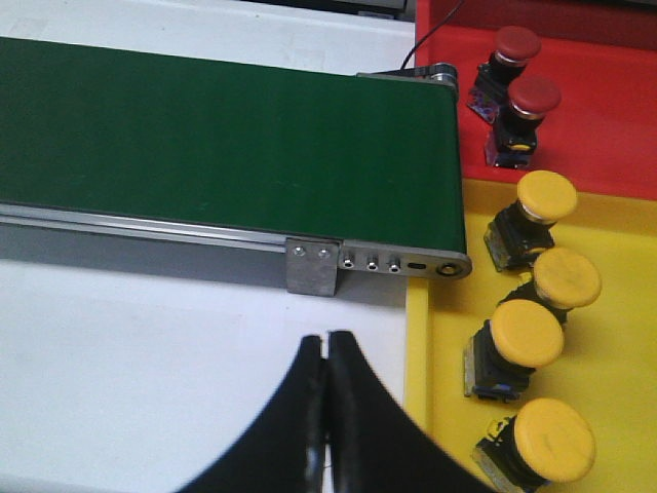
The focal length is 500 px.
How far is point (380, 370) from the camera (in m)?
0.333
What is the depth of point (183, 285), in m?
0.361
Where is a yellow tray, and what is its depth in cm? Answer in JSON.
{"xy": [603, 374], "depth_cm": 34.0}
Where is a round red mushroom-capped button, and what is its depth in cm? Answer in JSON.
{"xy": [516, 43], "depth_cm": 40.9}
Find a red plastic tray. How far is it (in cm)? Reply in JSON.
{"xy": [598, 139], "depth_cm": 46.2}
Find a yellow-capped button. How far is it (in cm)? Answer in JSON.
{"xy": [555, 442], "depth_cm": 24.0}
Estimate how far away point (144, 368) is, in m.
0.326
